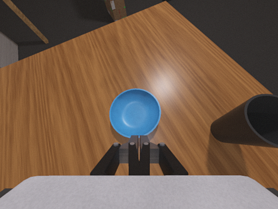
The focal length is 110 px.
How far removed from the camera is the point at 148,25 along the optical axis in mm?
386

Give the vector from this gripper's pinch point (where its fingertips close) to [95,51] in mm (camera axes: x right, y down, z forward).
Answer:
(-147, -224, 234)

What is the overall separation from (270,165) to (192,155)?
0.470 feet

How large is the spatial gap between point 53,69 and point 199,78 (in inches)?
17.58

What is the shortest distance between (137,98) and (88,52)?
248 millimetres

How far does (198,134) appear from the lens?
0.24m

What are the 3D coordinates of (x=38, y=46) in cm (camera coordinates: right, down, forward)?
(-143.3, -82.6, 152.0)

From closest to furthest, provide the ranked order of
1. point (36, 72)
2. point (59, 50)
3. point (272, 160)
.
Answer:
point (272, 160)
point (36, 72)
point (59, 50)

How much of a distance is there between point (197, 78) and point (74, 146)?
14.03 inches

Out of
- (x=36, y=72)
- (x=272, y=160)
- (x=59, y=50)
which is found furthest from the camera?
(x=59, y=50)

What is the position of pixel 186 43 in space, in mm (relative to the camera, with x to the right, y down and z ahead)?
(151, -192, 338)

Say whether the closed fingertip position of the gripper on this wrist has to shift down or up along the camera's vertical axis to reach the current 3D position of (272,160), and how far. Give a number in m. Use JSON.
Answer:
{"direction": "down", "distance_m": 0.066}

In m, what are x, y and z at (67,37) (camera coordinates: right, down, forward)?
(-1.023, -0.966, 1.536)

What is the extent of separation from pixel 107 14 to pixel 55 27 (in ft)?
2.71

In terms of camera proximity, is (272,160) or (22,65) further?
(22,65)

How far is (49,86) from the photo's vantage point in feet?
1.06

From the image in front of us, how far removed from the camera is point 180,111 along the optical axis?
0.26m

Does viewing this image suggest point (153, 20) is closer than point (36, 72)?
No

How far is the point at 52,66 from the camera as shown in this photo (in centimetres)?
35.4

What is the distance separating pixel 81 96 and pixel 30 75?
205mm

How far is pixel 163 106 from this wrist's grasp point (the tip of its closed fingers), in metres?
0.16

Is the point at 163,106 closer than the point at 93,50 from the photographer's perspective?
Yes

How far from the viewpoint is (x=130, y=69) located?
1.052ft

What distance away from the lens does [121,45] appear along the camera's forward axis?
0.36m

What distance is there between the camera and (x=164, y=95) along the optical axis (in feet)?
0.92

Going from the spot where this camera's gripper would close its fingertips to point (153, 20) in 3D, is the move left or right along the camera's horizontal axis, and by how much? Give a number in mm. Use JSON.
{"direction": "right", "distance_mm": 55}

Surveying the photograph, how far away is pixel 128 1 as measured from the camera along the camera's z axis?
173.3 centimetres
